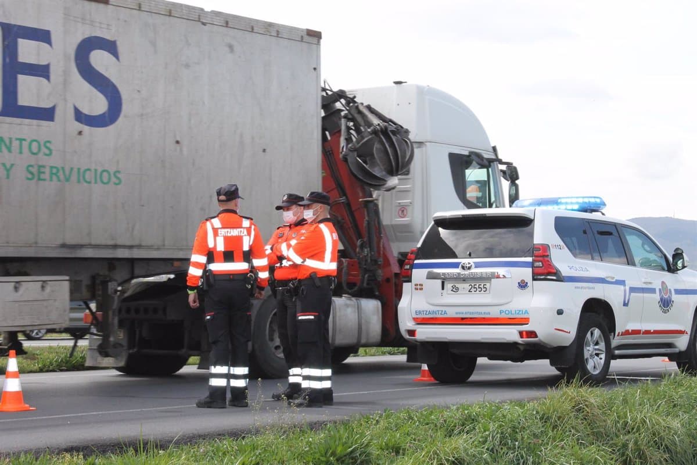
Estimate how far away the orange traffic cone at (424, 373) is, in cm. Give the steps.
Edges: (413, 380), (436, 380)
Physical span ≈ 26.1 cm
Apparent span = 436 − 413 = 23 px
Focal length ≈ 2110 px
Depth = focal length × physical span / apparent span = 2110 × 26.1 / 23 = 2394.4 cm
